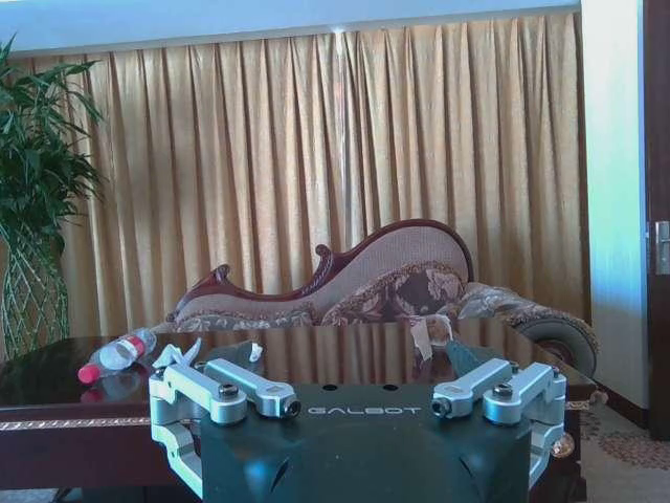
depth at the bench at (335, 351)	0.85 meters
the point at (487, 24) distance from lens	2.70 meters
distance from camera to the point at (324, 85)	2.73 meters
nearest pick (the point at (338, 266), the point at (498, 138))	the point at (338, 266)
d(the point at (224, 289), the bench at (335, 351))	1.57 meters
